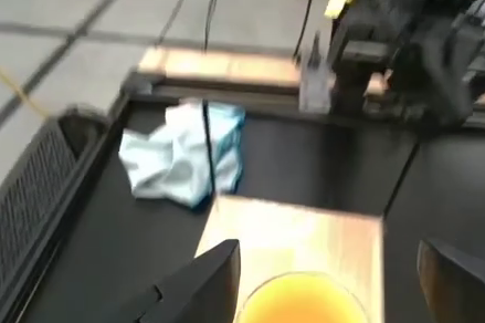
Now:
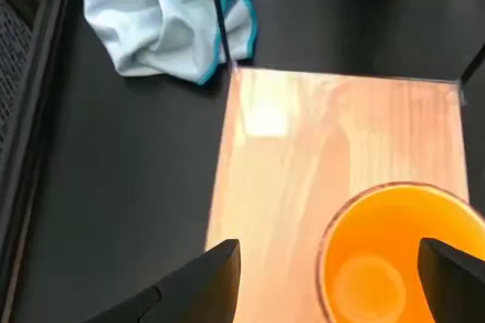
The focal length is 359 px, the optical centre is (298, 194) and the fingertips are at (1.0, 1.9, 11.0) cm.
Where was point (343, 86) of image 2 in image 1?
[296, 213]
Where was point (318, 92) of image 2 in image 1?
[277, 216]
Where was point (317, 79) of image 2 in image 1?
[278, 207]
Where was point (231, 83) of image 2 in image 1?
[213, 207]
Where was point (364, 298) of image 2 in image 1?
out of view
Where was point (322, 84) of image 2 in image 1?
[281, 211]
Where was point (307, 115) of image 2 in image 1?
[266, 232]
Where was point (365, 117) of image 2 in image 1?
[308, 236]
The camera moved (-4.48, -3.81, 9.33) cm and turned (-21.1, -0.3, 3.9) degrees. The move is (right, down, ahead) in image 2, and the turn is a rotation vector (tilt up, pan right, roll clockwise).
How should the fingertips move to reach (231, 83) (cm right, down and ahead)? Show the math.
Same point in image 1: (213, 207)
Lens distortion: small
Corrected for the turn = (213, 207) rotated by (21.1, 0.3, -3.9) degrees = (207, 77)
Disparity in x = 207 - 231 = -24 px
Pixels from centre = 207 - 298 = -91 px
Depth = (focal length · move right - pixels from centre · move ahead) / disparity = (359 · (-4.48) - (-91) · 9.33) / (-24) = (-1608.32 - (-849.03)) / (-24) = -759.29 / (-24) = 31.6 cm
Right of the camera = (x - centre x) · depth / focal length = (231 - 298) · 31.6 / 359 = -5.9 cm
Down from the camera = (y - centre y) · depth / focal length = (83 - 194) · 31.6 / 359 = -9.8 cm
From the fingertips = (right, down, depth) - fingertips = (-5.9, -9.8, 31.6) - (1.0, 1.9, 11.0) = (-6.9, -11.7, 20.6) cm
Between the fingers? no
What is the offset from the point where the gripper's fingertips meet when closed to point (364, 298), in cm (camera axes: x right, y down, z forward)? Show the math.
Same point in image 1: out of view, so can't triangulate
Depth ≈ 25.4 cm
Right of the camera = (x - centre x) · depth / focal length = (364 - 298) · 25.4 / 359 = 4.7 cm
Down from the camera = (y - centre y) · depth / focal length = (298 - 194) · 25.4 / 359 = 7.4 cm
From the fingertips = (right, down, depth) - fingertips = (4.7, 7.4, 25.4) - (1.0, 1.9, 11.0) = (3.7, 5.5, 14.4) cm
Between the fingers? no
